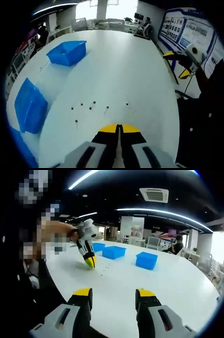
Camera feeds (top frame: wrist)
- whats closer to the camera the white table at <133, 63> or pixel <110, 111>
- Pixel <110, 111>
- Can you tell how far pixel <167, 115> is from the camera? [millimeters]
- Around 156 millimeters
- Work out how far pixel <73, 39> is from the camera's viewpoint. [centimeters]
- Around 38.7 centimeters
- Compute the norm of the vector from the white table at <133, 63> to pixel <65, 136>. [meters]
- Around 0.300 meters
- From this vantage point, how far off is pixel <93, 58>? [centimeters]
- Around 24.4 centimeters
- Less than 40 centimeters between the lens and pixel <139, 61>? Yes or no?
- Yes
